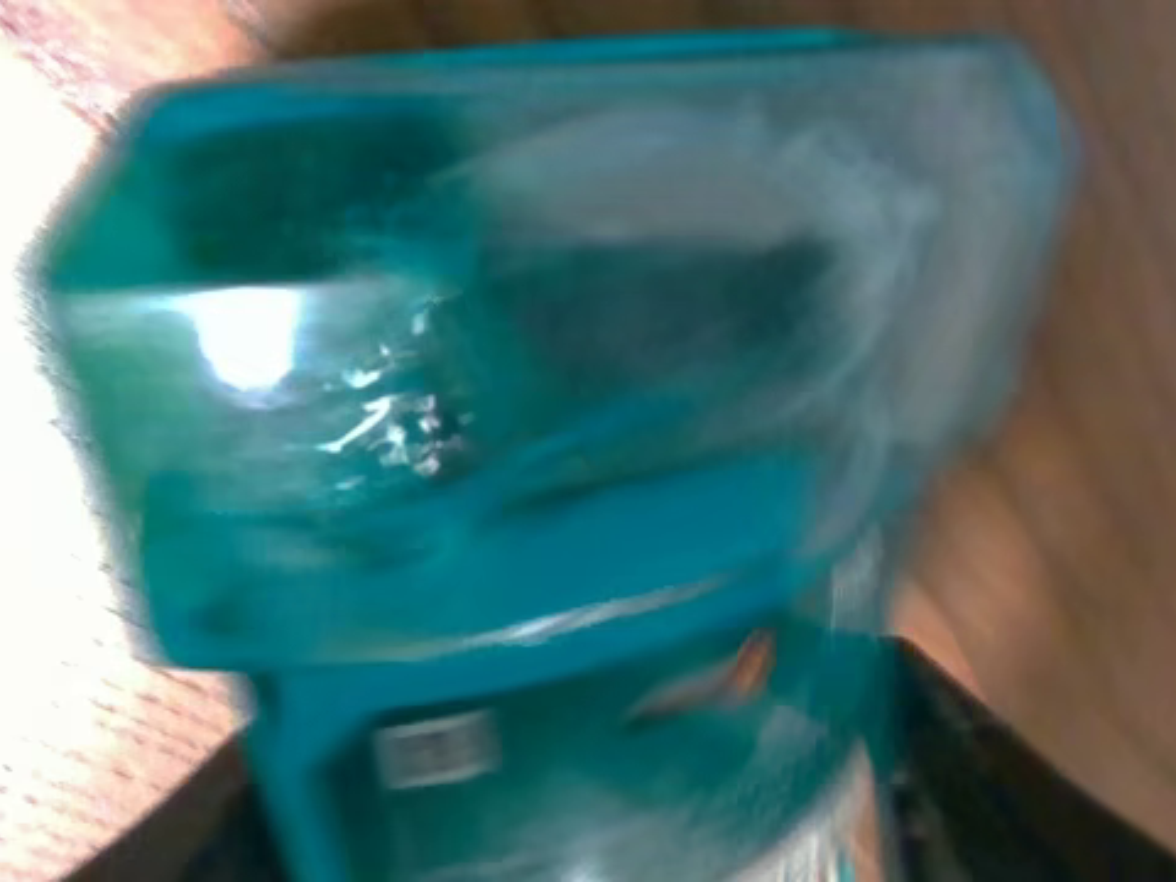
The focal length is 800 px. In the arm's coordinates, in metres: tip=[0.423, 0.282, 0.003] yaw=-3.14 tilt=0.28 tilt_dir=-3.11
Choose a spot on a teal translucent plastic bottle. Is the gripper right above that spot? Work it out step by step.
Teal translucent plastic bottle: pixel (589, 684)
Where the gripper would land: (549, 669)
Offset right in the image ≈ -0.004 m
Offset up in the image ≈ 0.027 m
Image right, in the arm's axes = (cos(yaw), sin(yaw)) = (cos(-3.14), sin(-3.14)) = (-1.000, -0.002)
Image up, in the arm's axes = (-sin(yaw), cos(yaw)) = (0.002, -1.000)
Move = offset right · image right + offset up · image up = -0.004 · (-1.000, -0.002) + 0.027 · (0.002, -1.000) = (0.004, -0.027) m
New position = tip + move = (0.423, 0.282) + (0.004, -0.027) = (0.427, 0.255) m
Distance to move = √(0.004² + (-0.027)²) = 0.027 m
Lined up (within 0.02 m)? 0.027 ≥ 0.02, so no
